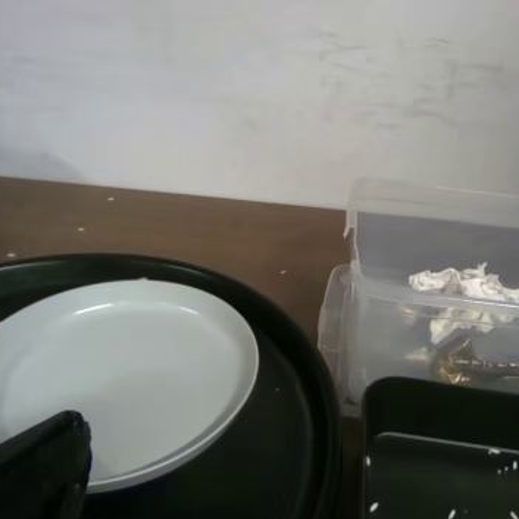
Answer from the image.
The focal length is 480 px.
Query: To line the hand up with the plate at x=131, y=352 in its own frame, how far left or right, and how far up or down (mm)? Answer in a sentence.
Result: The sideways and vertical offset from the gripper's axis to the plate at x=131, y=352 is 137 mm left and 135 mm down.
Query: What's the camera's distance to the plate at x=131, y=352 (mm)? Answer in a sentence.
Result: Along the camera's viewing axis, the plate at x=131, y=352 is 352 mm out.
